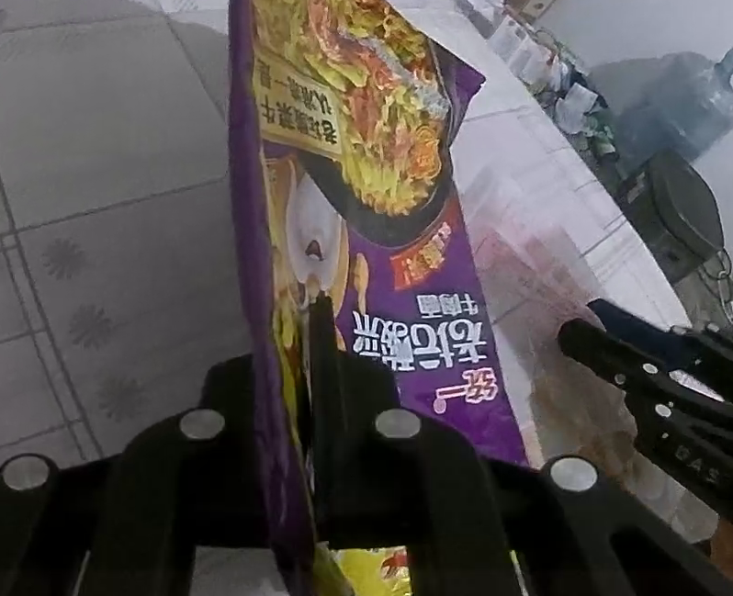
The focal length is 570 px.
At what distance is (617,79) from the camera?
1.571m

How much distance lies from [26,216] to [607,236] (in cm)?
31.1

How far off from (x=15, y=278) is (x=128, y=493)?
121mm

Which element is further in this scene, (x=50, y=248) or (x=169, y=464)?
(x=50, y=248)

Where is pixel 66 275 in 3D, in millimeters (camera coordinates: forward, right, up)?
(163, -94, 4)

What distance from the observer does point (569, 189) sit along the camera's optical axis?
1.092 ft

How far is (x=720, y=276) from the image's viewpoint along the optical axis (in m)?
1.525

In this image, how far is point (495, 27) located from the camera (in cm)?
132.1

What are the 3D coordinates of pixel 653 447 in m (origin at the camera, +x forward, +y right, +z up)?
(0.177, 0.100, -0.056)

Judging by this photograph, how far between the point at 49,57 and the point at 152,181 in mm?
76

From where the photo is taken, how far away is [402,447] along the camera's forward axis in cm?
7.4

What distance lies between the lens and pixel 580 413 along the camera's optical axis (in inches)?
9.51

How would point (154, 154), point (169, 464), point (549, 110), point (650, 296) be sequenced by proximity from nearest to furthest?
point (169, 464) < point (154, 154) < point (650, 296) < point (549, 110)

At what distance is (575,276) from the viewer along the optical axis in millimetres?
290

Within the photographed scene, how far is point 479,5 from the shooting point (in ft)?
4.418

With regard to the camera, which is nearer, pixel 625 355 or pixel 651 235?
pixel 625 355

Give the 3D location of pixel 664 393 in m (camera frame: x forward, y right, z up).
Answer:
(0.189, 0.110, -0.040)

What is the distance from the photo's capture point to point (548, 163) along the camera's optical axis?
0.336 meters

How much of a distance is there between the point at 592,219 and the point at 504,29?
1197 mm

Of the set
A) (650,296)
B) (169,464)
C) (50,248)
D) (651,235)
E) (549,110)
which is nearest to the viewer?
(169,464)

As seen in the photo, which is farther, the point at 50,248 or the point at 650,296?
the point at 650,296

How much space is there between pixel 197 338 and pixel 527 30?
1439 mm

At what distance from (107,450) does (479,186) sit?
21.7 centimetres
